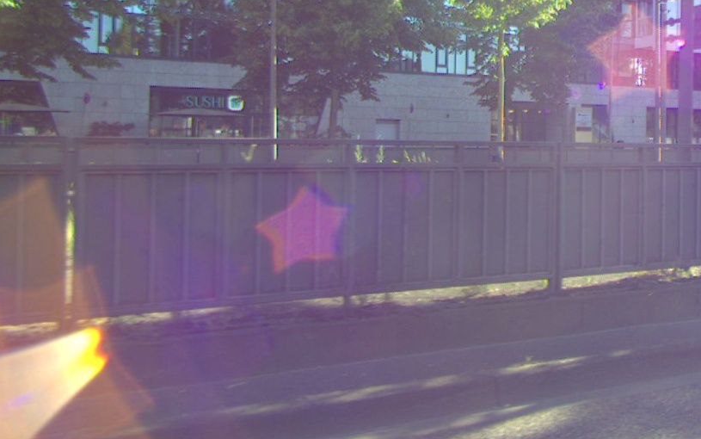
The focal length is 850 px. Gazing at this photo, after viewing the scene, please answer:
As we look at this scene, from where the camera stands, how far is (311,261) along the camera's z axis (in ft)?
16.2

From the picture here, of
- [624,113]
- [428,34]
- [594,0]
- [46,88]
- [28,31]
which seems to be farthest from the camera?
[624,113]

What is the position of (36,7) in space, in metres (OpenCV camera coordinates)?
(-8.67, -5.84, 25.58)

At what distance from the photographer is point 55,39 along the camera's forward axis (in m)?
25.9

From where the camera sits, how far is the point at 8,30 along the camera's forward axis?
26497 mm

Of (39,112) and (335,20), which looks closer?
(335,20)

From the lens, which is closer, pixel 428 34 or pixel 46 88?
pixel 428 34

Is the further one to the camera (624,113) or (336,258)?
(624,113)

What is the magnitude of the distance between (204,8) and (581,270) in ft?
124

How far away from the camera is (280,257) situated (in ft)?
16.1

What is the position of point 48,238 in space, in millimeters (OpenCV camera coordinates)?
(-1413, 68, 4470)

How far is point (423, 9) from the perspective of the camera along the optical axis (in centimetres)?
2812

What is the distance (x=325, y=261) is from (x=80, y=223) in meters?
1.28

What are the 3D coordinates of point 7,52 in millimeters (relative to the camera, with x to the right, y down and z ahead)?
(-9815, -4800, 26811)

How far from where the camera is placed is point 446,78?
45.4 metres

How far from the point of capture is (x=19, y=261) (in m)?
4.44

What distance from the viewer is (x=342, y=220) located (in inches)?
193

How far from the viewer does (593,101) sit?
4859cm

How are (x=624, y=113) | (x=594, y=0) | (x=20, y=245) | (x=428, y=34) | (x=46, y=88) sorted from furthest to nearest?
(x=624, y=113) > (x=46, y=88) > (x=594, y=0) > (x=428, y=34) > (x=20, y=245)

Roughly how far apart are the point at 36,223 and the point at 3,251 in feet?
0.60

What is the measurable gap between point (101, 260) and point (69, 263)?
0.51m

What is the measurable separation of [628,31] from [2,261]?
50.1 m

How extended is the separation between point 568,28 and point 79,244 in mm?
28631
